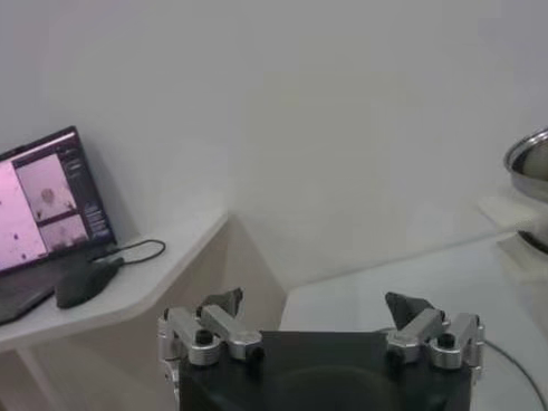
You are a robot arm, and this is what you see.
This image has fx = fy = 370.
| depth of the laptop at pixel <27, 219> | 0.819 m |
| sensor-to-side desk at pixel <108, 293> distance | 0.513 m |
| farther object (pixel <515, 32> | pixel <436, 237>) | pixel <436, 237> |
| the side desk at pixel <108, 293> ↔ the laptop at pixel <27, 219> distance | 0.439 m |
